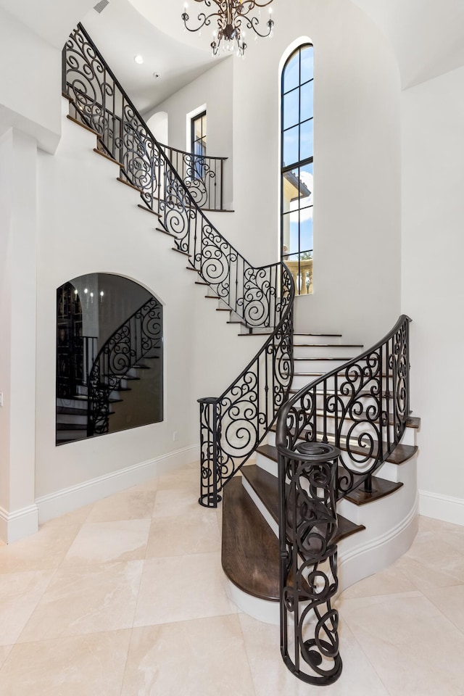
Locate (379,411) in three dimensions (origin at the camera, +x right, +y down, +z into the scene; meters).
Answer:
(1.07, 0.46, 2.53)

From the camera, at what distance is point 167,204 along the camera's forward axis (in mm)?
4742

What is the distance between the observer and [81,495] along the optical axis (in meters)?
3.26

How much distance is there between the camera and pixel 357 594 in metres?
2.10

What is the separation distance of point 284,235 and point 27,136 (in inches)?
162

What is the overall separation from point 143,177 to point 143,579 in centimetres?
406

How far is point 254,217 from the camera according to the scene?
6.14 m

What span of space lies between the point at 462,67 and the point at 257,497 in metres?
3.98

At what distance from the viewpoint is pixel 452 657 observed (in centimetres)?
166

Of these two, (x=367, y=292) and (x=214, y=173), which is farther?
(x=214, y=173)

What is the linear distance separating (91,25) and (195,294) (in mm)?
4963

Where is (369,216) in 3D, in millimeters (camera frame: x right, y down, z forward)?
(1849, -1771, 4715)

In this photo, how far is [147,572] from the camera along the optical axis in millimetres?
2301

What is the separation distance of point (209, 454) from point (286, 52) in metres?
6.51

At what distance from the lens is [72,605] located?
2.01 meters

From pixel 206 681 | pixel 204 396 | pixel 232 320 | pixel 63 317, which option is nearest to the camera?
pixel 206 681

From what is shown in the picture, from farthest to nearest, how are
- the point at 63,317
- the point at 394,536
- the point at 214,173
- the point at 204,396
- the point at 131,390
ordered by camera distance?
the point at 214,173 → the point at 204,396 → the point at 131,390 → the point at 63,317 → the point at 394,536

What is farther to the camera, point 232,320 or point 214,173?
point 214,173

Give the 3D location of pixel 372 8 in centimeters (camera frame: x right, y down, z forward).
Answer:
(113, -274, 282)

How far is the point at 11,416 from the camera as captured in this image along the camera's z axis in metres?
2.72

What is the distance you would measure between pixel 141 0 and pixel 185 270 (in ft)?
15.5

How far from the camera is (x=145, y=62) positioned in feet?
21.1

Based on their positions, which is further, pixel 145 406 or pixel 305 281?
pixel 305 281
